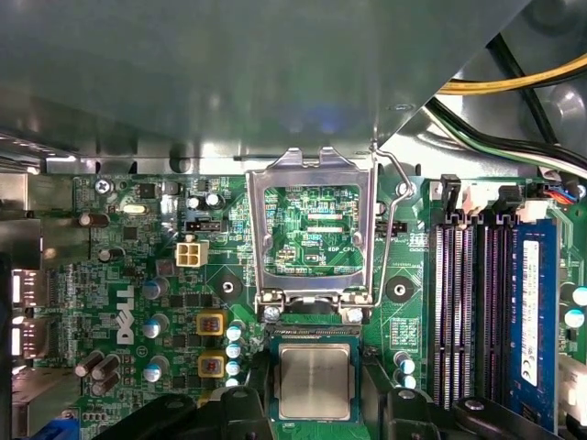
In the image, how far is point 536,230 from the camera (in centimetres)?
13.6

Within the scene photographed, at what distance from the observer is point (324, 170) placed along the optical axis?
0.135 m

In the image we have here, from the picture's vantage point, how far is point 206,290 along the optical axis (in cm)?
16.0

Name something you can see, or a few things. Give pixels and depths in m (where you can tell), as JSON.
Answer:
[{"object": "grey metal panel", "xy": [229, 73], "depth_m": 0.071}, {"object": "blue memory stick", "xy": [529, 312], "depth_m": 0.136}, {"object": "wire lever", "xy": [392, 216]}, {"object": "socket", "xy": [316, 331], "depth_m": 0.155}]

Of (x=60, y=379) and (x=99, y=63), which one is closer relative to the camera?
(x=99, y=63)

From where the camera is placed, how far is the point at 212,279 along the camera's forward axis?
16.0cm

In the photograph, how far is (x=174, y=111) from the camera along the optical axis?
9.5 centimetres

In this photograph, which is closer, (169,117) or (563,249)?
(169,117)

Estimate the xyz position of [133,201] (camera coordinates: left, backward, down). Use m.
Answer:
(0.071, -0.161, -0.011)

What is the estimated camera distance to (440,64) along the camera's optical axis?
2.54 inches

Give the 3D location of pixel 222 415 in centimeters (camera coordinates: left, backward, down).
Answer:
(1.9, -9.6, 5.1)

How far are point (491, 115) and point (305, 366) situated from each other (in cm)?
13.9

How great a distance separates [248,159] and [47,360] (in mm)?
127

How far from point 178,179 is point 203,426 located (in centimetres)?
10.2

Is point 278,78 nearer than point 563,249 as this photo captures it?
Yes

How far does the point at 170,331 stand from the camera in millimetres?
161

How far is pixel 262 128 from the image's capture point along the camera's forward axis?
0.371 ft

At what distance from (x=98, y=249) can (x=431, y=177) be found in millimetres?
154
